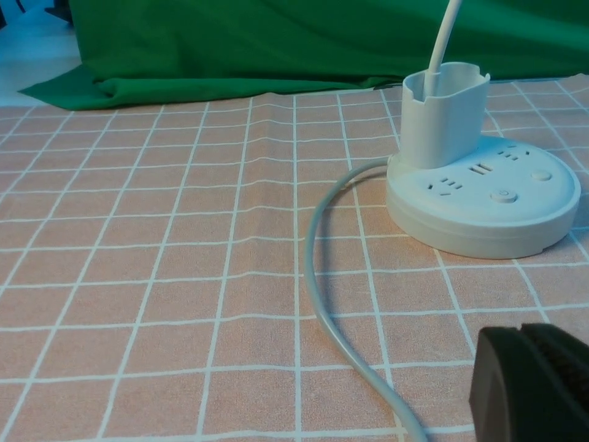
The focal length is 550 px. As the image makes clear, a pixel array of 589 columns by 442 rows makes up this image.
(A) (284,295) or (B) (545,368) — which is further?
(A) (284,295)

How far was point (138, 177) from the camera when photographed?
490 mm

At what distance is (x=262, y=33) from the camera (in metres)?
0.621

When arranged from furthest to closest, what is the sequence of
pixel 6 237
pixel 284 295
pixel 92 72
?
pixel 92 72
pixel 6 237
pixel 284 295

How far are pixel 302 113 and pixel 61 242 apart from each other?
28.0 cm

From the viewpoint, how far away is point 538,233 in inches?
14.13

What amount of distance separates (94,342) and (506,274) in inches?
10.13

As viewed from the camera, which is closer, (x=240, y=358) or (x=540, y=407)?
(x=540, y=407)

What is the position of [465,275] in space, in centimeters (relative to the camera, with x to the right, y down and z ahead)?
(11.1, 3.5, 35.6)

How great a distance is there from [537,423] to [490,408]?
0.019 m

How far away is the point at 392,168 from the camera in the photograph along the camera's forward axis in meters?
0.424

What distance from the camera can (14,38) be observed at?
0.880 m

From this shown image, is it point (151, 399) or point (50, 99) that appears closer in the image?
point (151, 399)

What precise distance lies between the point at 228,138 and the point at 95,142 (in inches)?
5.16

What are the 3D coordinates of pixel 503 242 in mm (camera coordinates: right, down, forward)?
(137, 14, 360)

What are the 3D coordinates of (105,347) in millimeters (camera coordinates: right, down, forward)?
(-109, 73, 323)

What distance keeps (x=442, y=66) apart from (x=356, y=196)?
0.385 ft

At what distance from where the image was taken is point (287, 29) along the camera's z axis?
61.8 centimetres

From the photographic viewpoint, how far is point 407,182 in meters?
0.399

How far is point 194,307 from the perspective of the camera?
1.134 ft

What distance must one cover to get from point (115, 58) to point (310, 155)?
11.15 inches

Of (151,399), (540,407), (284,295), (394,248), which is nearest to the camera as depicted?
(540,407)

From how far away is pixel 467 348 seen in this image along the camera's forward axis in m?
0.305
